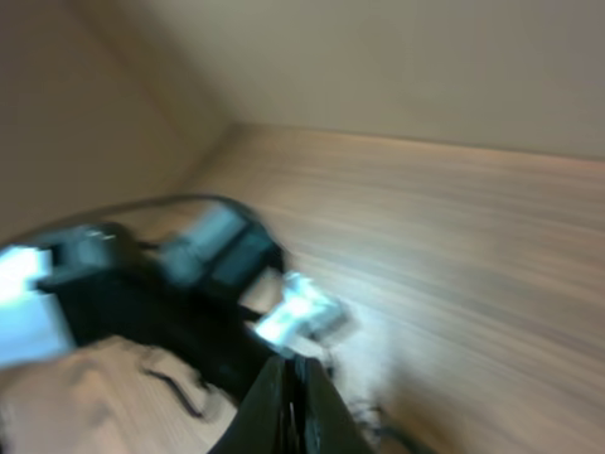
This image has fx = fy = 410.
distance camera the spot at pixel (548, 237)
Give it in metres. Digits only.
0.454

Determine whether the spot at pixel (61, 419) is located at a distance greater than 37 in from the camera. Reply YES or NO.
NO.

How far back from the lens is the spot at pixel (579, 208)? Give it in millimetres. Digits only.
457

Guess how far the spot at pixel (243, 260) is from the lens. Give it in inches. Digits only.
12.3

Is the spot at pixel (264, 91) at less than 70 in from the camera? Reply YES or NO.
YES.

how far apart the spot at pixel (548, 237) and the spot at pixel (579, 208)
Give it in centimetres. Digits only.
4.8

